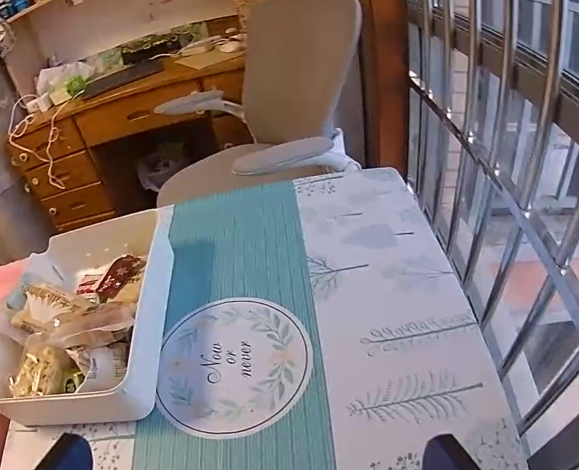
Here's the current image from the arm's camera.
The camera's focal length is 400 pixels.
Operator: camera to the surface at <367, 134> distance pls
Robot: 123.7 cm
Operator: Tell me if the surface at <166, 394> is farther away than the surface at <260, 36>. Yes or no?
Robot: no
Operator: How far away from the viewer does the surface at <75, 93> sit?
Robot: 136.3 cm
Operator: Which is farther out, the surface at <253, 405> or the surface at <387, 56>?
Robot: the surface at <387, 56>
